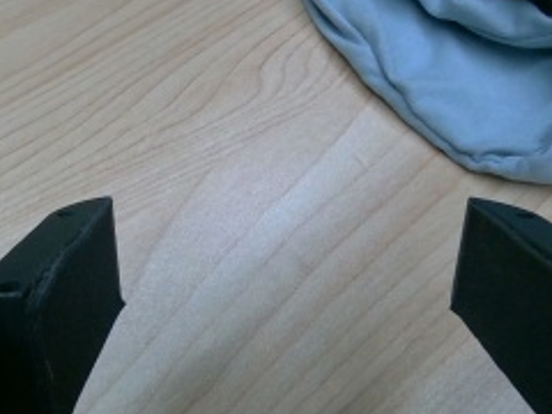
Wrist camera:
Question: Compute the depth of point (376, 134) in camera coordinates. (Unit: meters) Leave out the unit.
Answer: 0.161

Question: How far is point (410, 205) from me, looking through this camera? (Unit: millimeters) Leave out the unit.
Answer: 147

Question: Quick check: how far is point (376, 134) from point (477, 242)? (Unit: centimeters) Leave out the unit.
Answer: 8.4

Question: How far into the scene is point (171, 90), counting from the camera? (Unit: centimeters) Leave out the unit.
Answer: 16.9

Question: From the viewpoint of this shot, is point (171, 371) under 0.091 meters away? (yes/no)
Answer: No

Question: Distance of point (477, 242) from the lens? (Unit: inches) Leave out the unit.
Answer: 3.2

